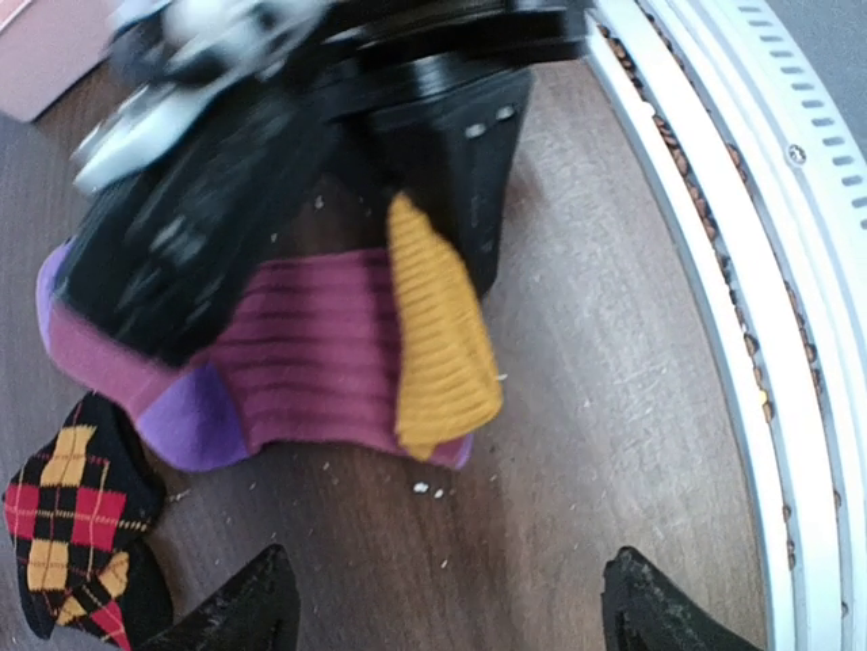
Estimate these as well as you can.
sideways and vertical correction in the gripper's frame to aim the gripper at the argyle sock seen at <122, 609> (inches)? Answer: It's 6.3in to the left and 3.9in down.
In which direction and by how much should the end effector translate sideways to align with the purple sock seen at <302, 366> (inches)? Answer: 2.3in to the left, roughly.
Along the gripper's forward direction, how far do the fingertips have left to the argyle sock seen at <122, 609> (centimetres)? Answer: Close to 2.5cm.
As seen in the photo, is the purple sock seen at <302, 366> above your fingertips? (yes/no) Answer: Yes.
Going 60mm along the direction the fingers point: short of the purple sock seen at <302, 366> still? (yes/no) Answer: yes
